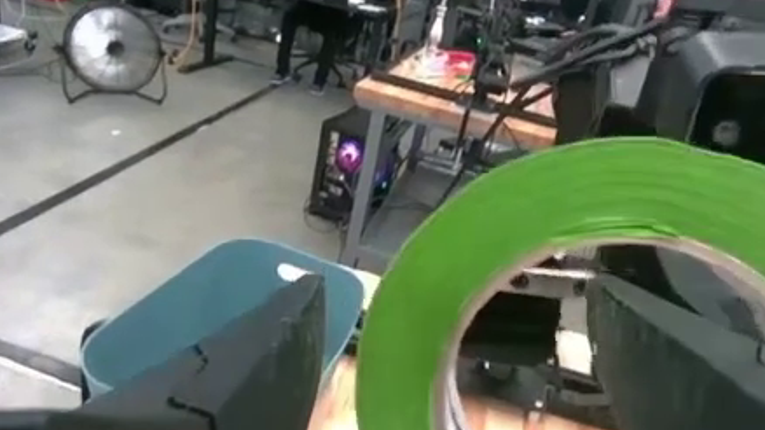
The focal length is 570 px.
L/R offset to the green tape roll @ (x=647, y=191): 4 centimetres to the right
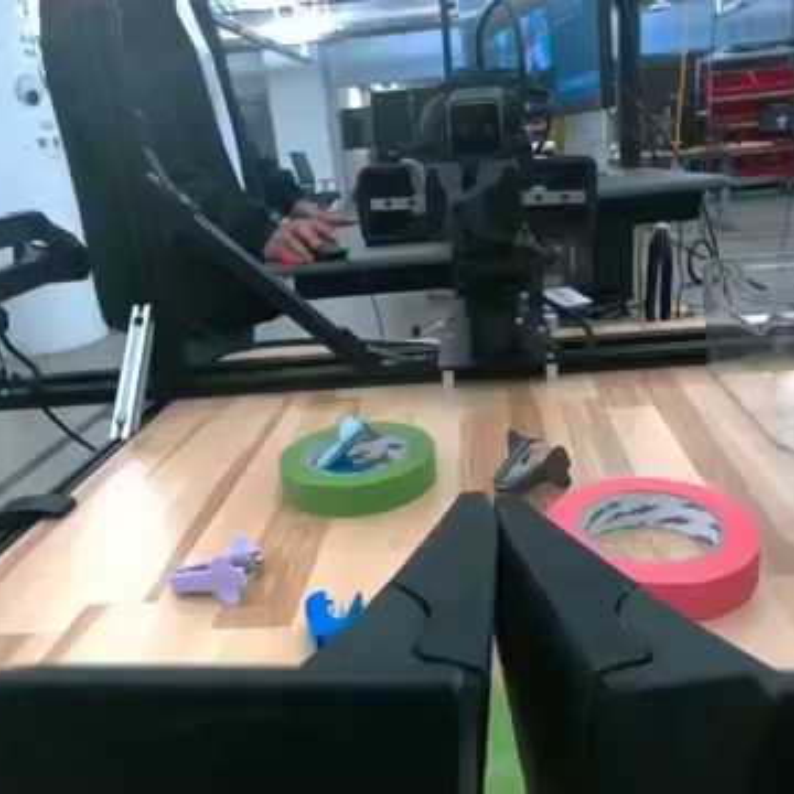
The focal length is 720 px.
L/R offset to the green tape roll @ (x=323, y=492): 8 centimetres to the left
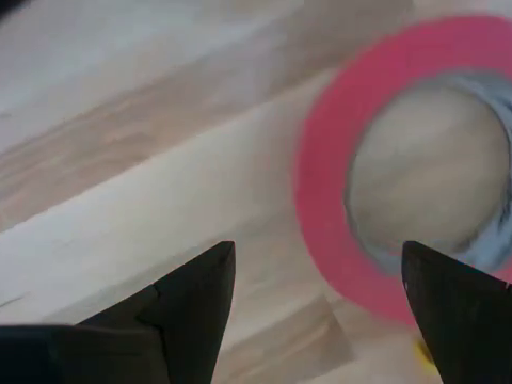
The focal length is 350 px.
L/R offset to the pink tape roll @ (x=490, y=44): 6 centimetres to the right
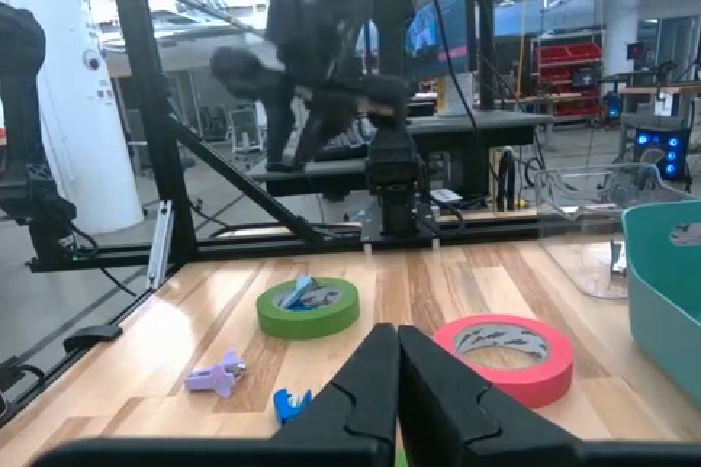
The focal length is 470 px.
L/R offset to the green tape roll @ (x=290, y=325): 8 centimetres to the left
